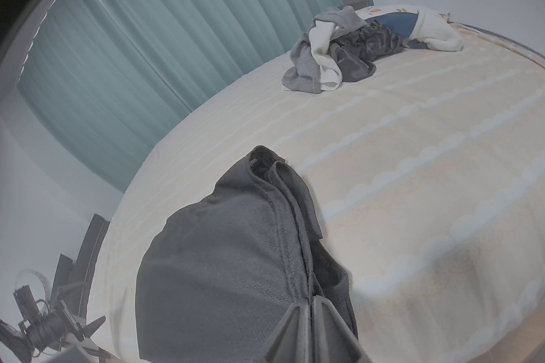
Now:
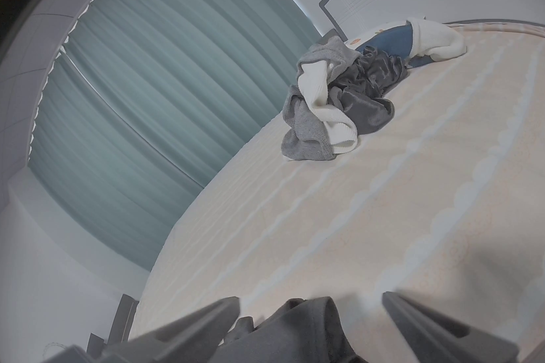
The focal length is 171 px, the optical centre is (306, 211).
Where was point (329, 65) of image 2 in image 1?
[335, 27]
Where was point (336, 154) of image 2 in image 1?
[322, 90]
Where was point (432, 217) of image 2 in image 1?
[363, 124]
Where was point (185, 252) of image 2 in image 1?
[174, 158]
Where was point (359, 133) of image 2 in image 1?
[343, 80]
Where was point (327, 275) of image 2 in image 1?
[295, 147]
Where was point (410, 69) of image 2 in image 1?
[406, 48]
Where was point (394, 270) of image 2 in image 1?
[333, 144]
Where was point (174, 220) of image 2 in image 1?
[157, 142]
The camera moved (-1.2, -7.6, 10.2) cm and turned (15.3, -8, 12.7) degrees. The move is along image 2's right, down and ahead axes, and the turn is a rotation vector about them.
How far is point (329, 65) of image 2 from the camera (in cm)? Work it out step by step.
In image 1: (335, 27)
Lens distortion: too large to triangulate
Depth by eye ≈ 19.8 cm
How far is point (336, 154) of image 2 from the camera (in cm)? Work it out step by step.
In image 1: (322, 90)
Lens distortion: too large to triangulate
Depth by eye ≈ 24.1 cm
